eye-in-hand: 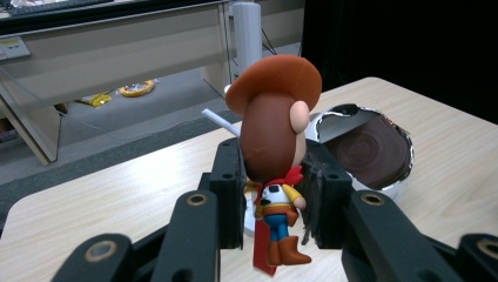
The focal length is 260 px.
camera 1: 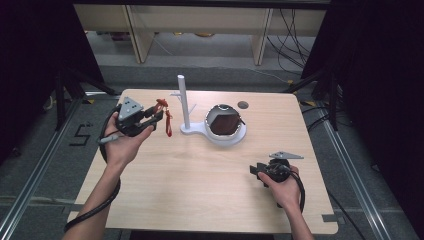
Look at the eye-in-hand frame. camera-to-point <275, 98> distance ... 10.4 centimeters
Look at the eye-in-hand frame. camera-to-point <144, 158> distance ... 45.0 centimeters
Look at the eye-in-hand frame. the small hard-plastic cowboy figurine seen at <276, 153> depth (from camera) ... 9.4 centimeters
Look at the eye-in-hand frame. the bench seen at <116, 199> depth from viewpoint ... 37.9 centimeters
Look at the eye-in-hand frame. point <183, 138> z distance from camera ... 147.6 centimeters
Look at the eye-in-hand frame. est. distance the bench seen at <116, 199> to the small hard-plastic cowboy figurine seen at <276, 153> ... 36.3 centimeters
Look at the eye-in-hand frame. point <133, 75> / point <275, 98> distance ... 144.2 centimeters
